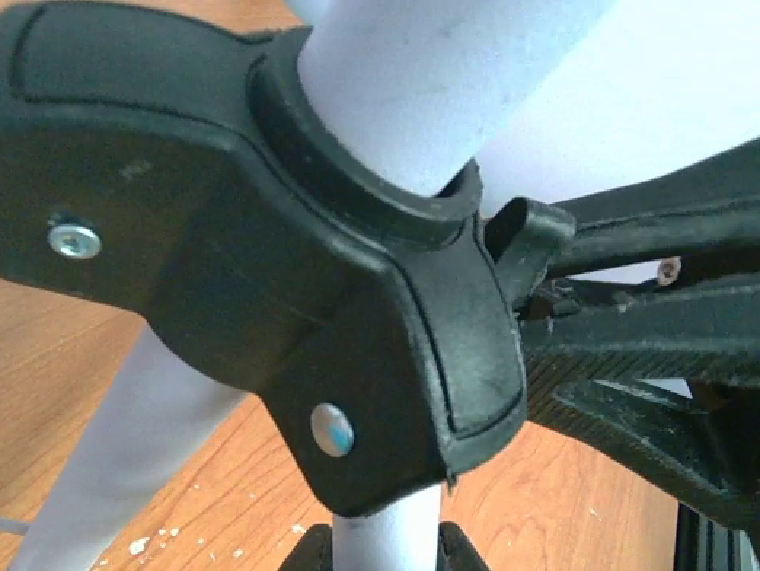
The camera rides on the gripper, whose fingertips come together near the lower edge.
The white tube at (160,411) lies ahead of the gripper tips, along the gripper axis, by 0.7 cm.
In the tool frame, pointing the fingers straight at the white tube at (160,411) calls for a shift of 3.6 cm to the left and 2.4 cm up.
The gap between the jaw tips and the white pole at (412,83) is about 7.4 cm.
